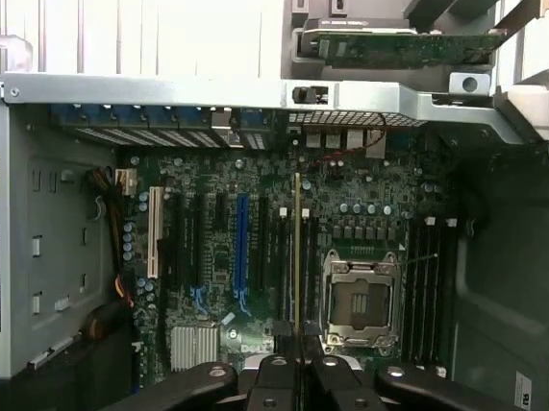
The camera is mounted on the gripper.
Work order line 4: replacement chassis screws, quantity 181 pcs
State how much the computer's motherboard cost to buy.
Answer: The photo doesn't show what the motherboard cost.
What depth would a depth sensor at the camera report for the surface at (245, 305) (cm)? No need to be exact.
Answer: 37
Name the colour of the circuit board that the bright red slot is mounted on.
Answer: The bright slot is blue; the board is green.
i need the depth for the socket at (360, 303)
(in cm) No need to be exact.
Answer: 36
please estimate depth for the surface at (200, 207)
(in cm) No need to be exact.
Answer: 36
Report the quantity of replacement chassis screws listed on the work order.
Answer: The work order lists 181 pcs of replacement chassis screws.
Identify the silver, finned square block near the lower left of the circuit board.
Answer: A heat sink.
